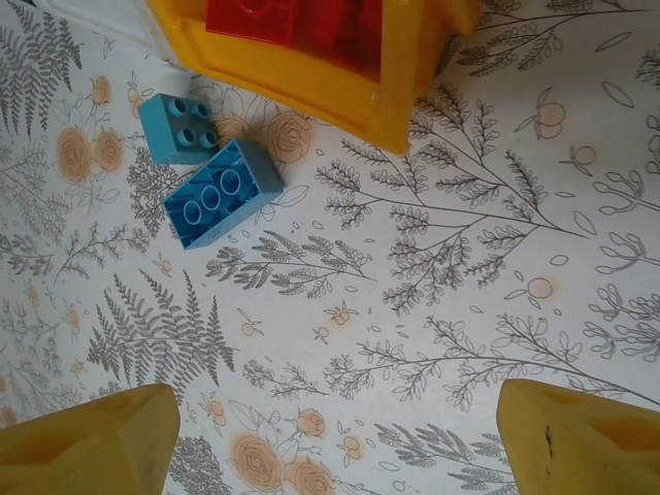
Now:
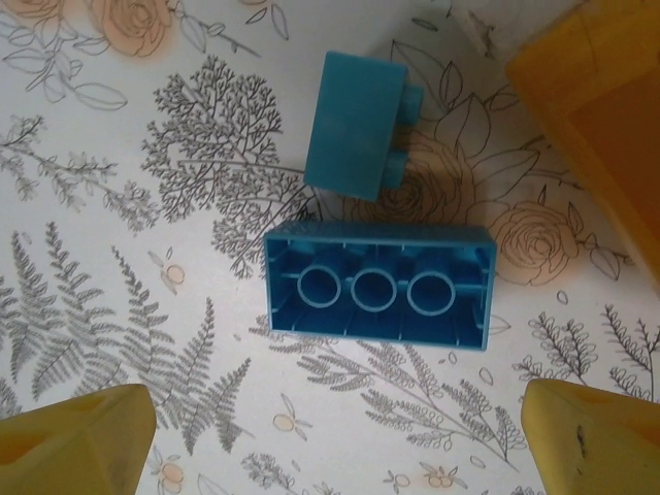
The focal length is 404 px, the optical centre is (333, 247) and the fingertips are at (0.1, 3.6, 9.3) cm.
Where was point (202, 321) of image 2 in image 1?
[186, 285]
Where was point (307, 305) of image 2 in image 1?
[191, 224]
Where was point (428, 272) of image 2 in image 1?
[224, 172]
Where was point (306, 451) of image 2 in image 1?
[267, 342]
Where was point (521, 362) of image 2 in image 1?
[327, 203]
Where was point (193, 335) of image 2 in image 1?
[186, 298]
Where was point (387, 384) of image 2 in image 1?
[278, 265]
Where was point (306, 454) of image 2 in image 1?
[268, 345]
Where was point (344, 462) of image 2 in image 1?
[288, 337]
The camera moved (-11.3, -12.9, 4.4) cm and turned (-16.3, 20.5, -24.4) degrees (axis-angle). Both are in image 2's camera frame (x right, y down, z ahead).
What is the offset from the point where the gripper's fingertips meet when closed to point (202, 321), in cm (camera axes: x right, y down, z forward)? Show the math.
Match in image 1: (186, 285)
Lens distortion: small
Without the rotation = (186, 285) rotated by (16.3, -20.5, 24.4) degrees = (5, 46)
Parallax in y = 46 - 321 = -275 px
Pixels from centre = 46 - 247 = -201 px
Depth = (focal length × move down - pixels from centre × move ahead) / parallax = (404 × (-12.9) - (-201) × 4.4) / (-275) = (-5211.6 - (-884.4)) / (-275) = -4327.2 / (-275) = 15.7 cm
Right of the camera = (x - centre x) × depth / focal length = (202 - 333) × 15.7 / 404 = -5.1 cm
Down from the camera = (y - centre y) × depth / focal length = (321 - 247) × 15.7 / 404 = 2.9 cm
From the fingertips = (right, down, depth) - fingertips = (-5.1, 2.9, 15.7) - (0.1, 3.6, 9.3) = (-5.2, -0.7, 6.4) cm
Between the fingers? no
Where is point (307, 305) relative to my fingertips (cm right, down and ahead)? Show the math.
Match in image 1: (191, 224)
Lens distortion: small
Without the rotation = (191, 224) rotated by (16.3, -20.5, 24.4) degrees = (37, -29)
Parallax in y = -29 - 305 = -334 px
Pixels from centre = -29 - 247 = -276 px
Depth = (focal length × move down - pixels from centre × move ahead) / parallax = (404 × (-12.9) - (-276) × 4.4) / (-334) = (-5211.6 - (-1214.4)) / (-334) = -3997.2 / (-334) = 12.0 cm
Right of the camera = (x - centre x) × depth / focal length = (307 - 333) × 12.0 / 404 = -0.8 cm
Down from the camera = (y - centre y) × depth / focal length = (305 - 247) × 12.0 / 404 = 1.7 cm
From the fingertips = (right, down, depth) - fingertips = (-0.8, 1.7, 12.0) - (0.1, 3.6, 9.3) = (-0.9, -1.9, 2.7) cm
Between the fingers? no
